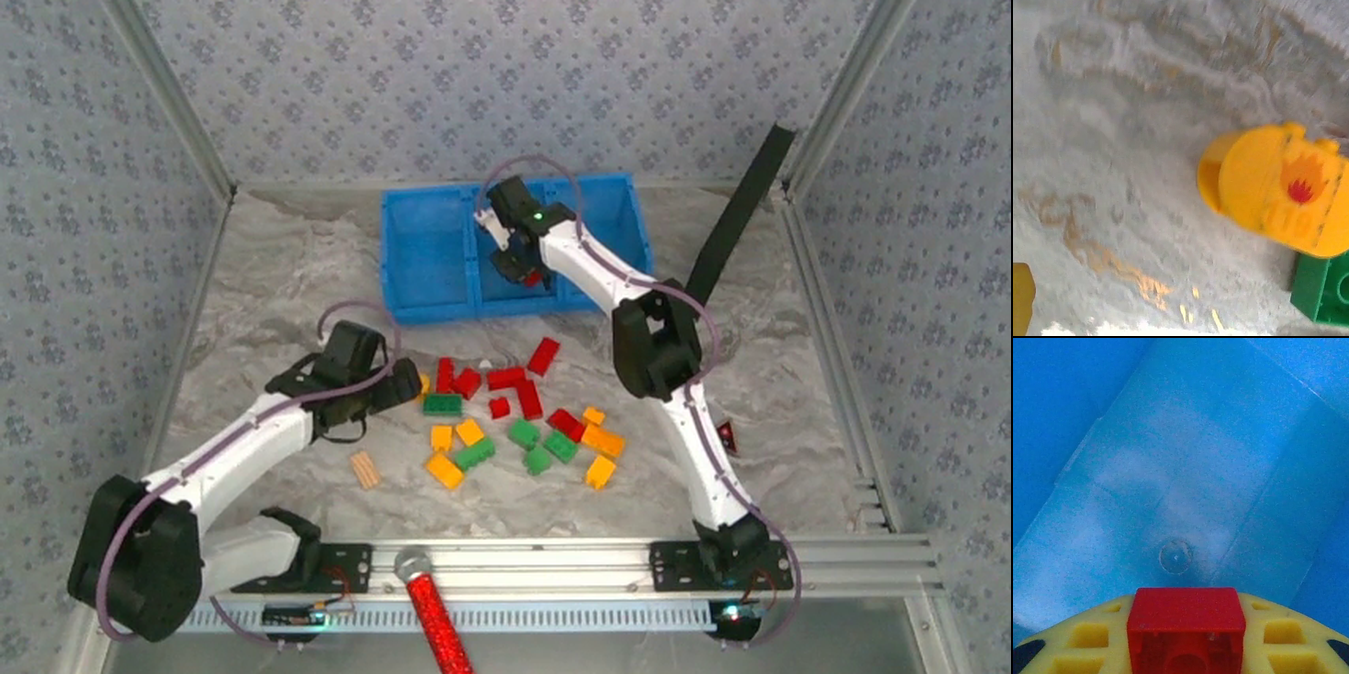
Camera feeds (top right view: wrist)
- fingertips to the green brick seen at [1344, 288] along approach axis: 4.3 cm
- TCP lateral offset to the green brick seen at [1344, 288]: Right 5.9 cm
